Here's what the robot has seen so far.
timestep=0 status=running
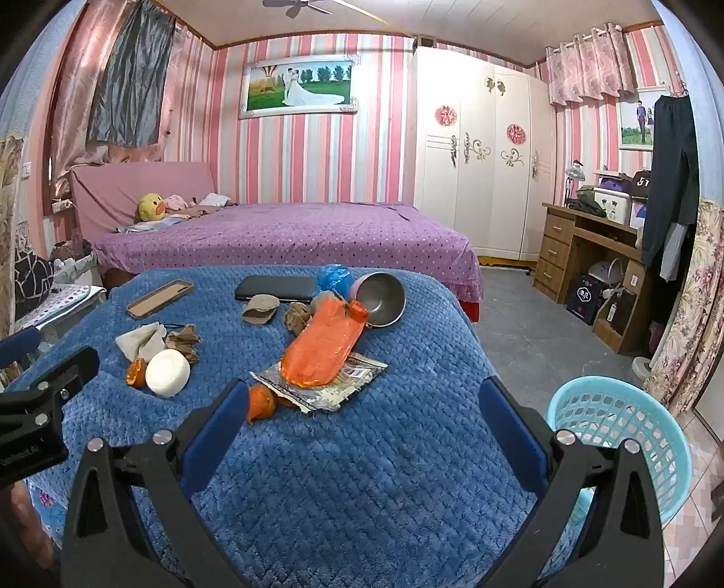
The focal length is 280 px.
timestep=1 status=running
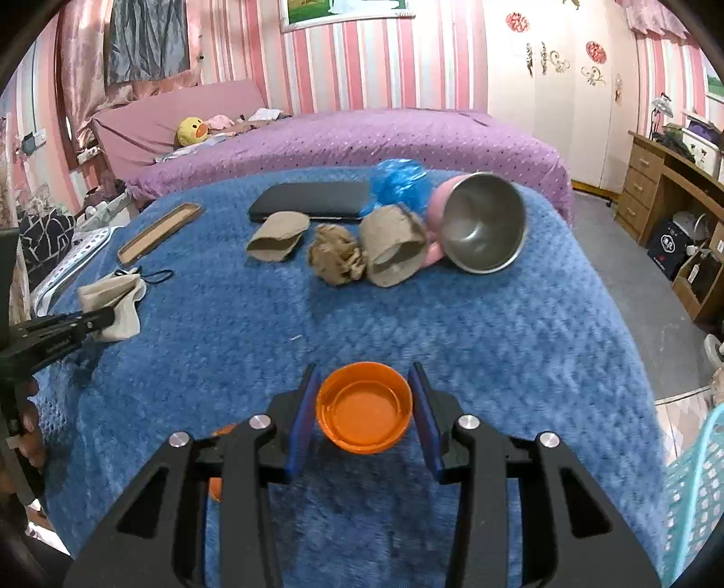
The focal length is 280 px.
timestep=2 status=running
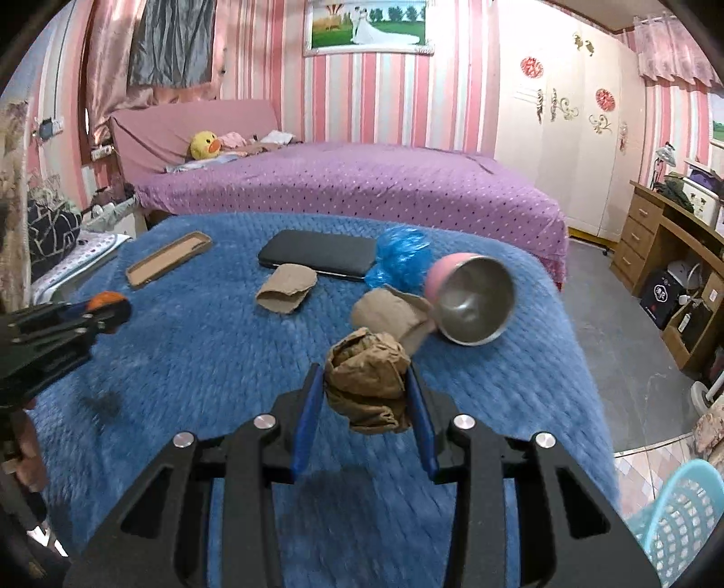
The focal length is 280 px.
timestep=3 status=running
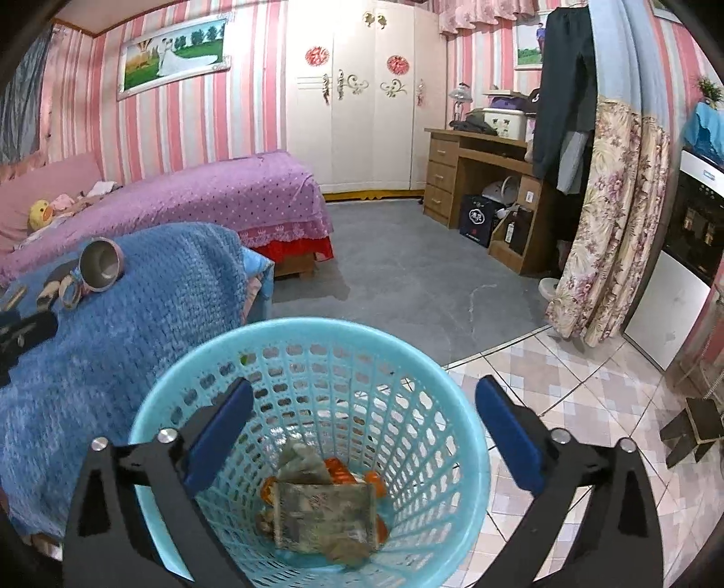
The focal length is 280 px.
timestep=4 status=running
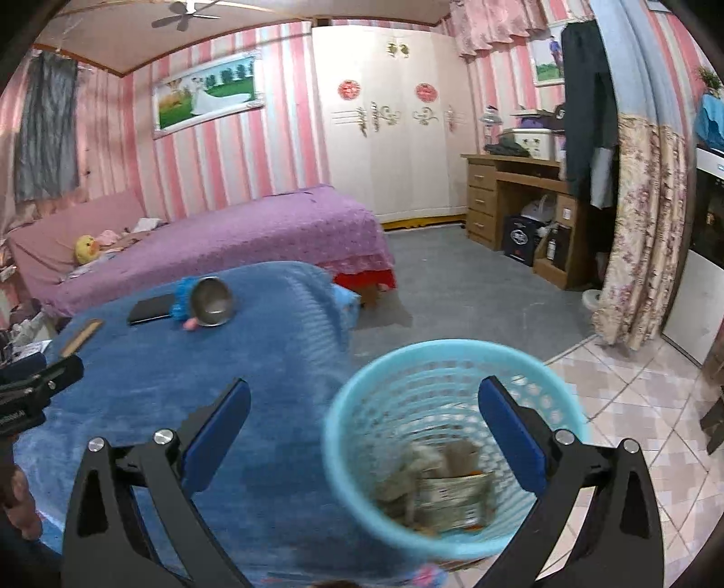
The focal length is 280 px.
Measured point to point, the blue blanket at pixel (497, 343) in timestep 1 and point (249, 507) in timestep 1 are 0.5 ft apart.
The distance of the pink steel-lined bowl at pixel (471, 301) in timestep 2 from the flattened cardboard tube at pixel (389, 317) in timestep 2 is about 0.3 ft.
